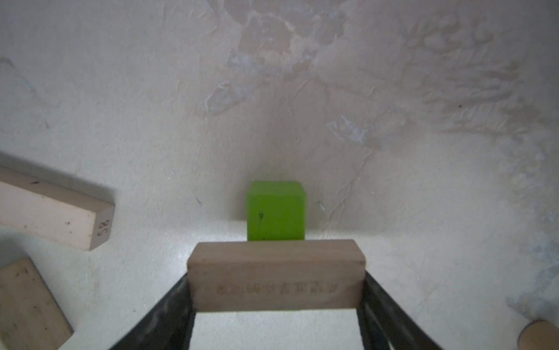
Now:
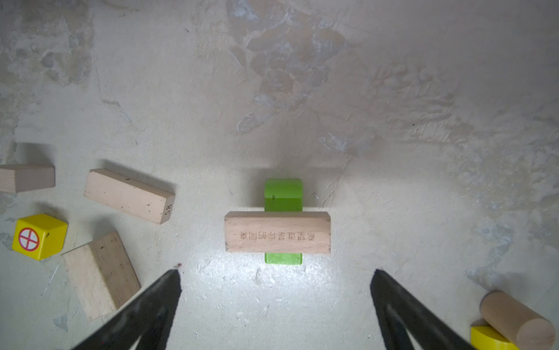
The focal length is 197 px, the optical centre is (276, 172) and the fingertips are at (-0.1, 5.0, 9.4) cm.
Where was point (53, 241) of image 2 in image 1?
out of view
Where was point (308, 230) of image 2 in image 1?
[329, 278]
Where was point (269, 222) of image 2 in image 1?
[264, 268]
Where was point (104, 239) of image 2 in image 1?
[2, 274]
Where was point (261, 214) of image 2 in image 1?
[248, 248]
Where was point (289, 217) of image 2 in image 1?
[296, 257]
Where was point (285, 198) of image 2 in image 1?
[279, 217]
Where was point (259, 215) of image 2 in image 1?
[245, 253]
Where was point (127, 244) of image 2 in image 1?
[48, 275]
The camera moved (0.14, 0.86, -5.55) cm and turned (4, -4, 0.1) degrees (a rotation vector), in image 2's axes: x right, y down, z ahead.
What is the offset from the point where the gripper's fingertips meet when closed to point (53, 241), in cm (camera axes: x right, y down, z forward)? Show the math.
Match in image 1: out of view, so can't triangulate
Estimated depth ~ 18.8 cm
Right of the camera ~ -21.3 cm
Down from the camera ~ 6.2 cm
From the fingertips = (right, down, depth) - fingertips = (-21.3, 6.2, 18.8) - (-0.1, 5.0, 9.4) = (-21.2, 1.2, 9.4) cm
Between the fingers? no
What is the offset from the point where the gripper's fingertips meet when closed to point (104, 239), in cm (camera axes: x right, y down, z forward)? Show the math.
Match in image 1: (2, 274)
Lens distortion: small
Without the rotation = (2, 274) rotated by (-4, 4, -0.1) degrees = (30, 282)
Shift in x = 30 - 104 = -74 px
Pixels from centre = 30 - 276 = -246 px
Depth = (focal length * move right - pixels from centre * move ahead) / shift = (197 * 0.14 - (-246) * (-5.55)) / (-74) = (27.58 - 1365.3) / (-74) = -1337.72 / (-74) = 18.1 cm
Right of the camera ~ -15.9 cm
Down from the camera ~ 5.8 cm
From the fingertips = (right, down, depth) - fingertips = (-15.9, 5.8, 18.1) - (-0.1, 5.0, 9.4) = (-15.8, 0.8, 8.7) cm
Between the fingers? no
